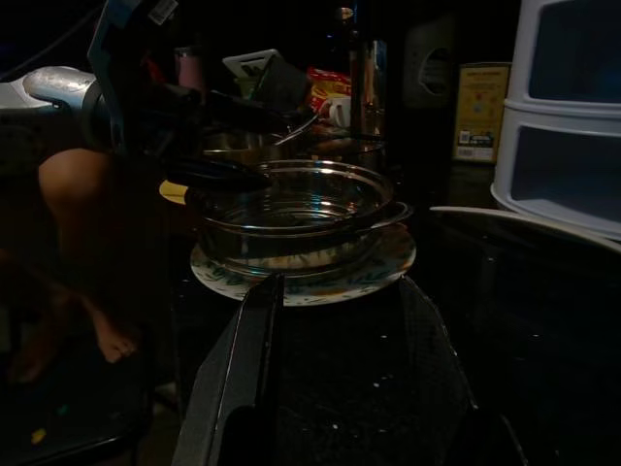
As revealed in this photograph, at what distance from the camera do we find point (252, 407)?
65 millimetres

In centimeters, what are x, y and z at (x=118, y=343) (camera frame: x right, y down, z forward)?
(-45.7, 28.6, 93.5)

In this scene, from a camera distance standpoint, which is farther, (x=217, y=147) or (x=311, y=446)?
(x=217, y=147)

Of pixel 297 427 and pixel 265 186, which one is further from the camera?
pixel 265 186

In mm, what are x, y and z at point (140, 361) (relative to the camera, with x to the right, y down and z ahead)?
(-394, 321, 906)

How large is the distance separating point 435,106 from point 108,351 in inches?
35.17

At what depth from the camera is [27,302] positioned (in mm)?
928

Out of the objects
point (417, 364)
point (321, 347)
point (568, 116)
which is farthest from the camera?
point (568, 116)

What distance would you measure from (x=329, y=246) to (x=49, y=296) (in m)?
0.951

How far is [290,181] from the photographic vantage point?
14.82 inches

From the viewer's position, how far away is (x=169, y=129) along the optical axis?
0.270 meters

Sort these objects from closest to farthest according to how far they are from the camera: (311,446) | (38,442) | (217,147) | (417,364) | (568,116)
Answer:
(417,364) < (311,446) < (568,116) < (217,147) < (38,442)

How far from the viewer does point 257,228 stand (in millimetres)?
262

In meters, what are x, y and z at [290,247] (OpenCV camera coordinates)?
(-0.013, 0.016, 0.268)

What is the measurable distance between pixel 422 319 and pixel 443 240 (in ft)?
0.939

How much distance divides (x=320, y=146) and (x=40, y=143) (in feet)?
1.341

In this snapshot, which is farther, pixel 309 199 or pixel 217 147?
pixel 217 147

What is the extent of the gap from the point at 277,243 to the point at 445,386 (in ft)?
0.647

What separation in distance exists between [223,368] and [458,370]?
4.4cm

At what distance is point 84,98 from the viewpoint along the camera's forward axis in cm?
27.2

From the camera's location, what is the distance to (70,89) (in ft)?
0.903

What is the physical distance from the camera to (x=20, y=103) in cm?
27.7

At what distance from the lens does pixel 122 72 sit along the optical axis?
0.781ft
